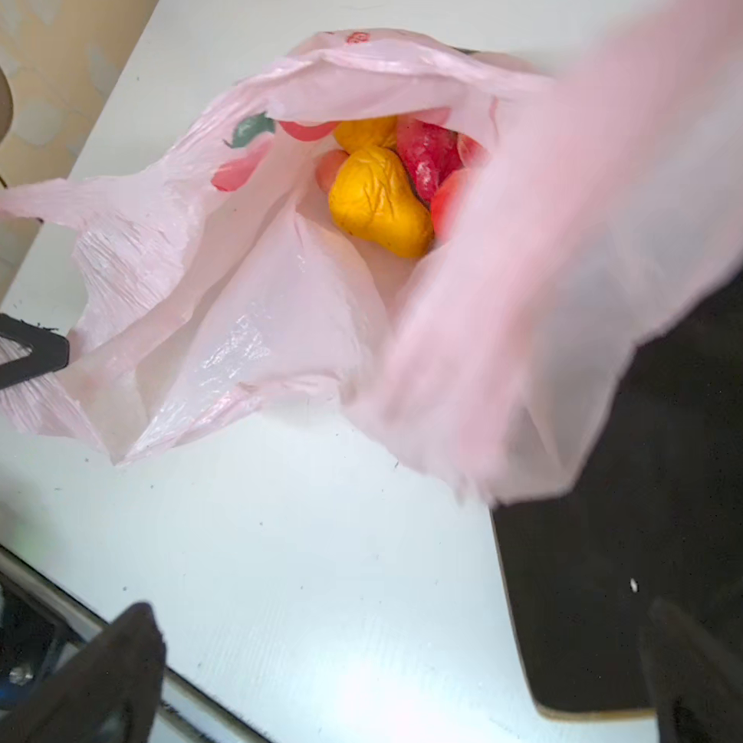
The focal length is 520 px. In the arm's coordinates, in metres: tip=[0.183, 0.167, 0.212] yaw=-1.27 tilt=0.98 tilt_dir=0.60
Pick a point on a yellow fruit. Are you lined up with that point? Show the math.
Yellow fruit: at (377, 210)
Where the gripper would land, going straight down: (550, 613)
Gap right in the image: about -0.079 m
Gap up in the image: about 0.231 m
Image right, in the arm's axes = (cos(yaw), sin(yaw)) = (cos(-1.27), sin(-1.27)) = (0.296, -0.955)
Image up, in the arm's axes = (-sin(yaw), cos(yaw)) = (0.955, 0.296)
Move = gap right * image right + gap up * image up = -0.079 * (0.296, -0.955) + 0.231 * (0.955, 0.296) = (0.197, 0.144) m
Goal = tip + move = (0.183, 0.167) + (0.197, 0.144) = (0.380, 0.311) m
Length of the move = sqrt(0.197^2 + 0.144^2) = 0.244 m
Lined up (within 0.02 m)? 0.244 >= 0.02, so no
